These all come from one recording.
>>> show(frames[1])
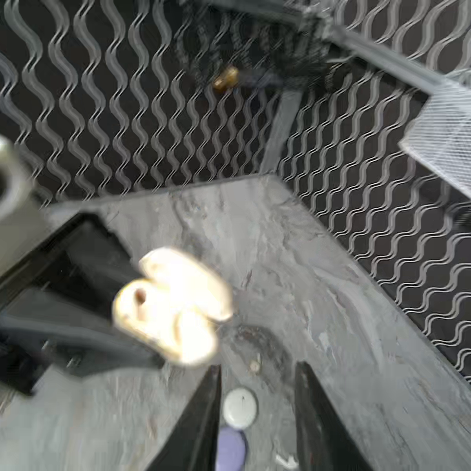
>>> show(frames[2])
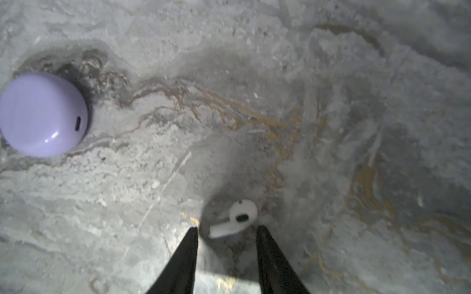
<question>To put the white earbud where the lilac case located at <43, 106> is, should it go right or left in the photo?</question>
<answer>left</answer>
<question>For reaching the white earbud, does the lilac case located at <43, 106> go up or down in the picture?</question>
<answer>down</answer>
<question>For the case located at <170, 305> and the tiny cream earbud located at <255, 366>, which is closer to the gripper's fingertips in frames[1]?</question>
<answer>case</answer>
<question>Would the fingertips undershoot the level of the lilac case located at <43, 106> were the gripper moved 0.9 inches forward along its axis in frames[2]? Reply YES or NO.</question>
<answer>YES.</answer>
